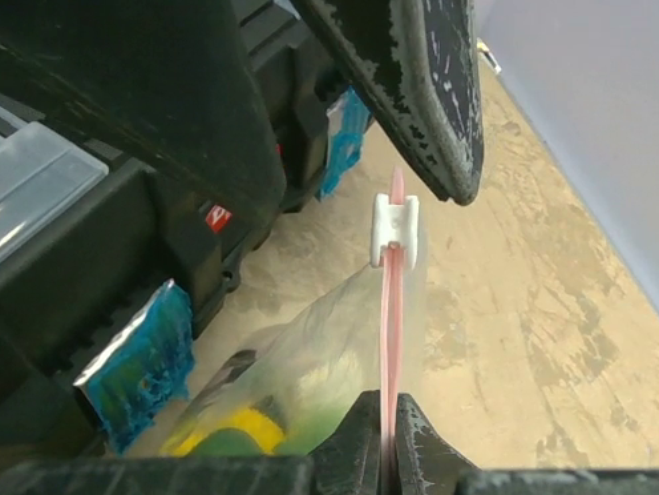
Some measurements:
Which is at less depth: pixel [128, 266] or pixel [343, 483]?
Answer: Pixel [343, 483].
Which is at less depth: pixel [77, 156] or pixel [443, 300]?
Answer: Pixel [77, 156].
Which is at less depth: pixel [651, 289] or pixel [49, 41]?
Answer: Pixel [49, 41].
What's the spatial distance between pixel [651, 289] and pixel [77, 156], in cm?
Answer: 54.8 centimetres.
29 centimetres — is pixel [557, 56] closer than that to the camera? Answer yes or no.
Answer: No.
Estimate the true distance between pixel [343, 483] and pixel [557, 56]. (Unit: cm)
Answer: 67.9 centimetres.
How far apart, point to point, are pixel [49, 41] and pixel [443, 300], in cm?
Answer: 44.6 centimetres.
